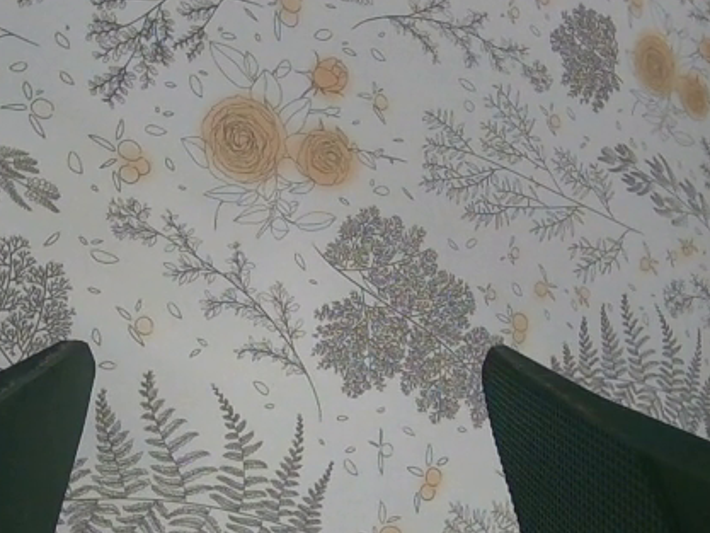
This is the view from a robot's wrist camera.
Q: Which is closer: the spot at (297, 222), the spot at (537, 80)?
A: the spot at (297, 222)
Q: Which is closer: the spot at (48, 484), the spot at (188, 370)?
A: the spot at (48, 484)
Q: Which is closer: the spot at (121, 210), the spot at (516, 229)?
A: the spot at (121, 210)
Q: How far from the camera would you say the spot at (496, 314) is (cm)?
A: 36 cm
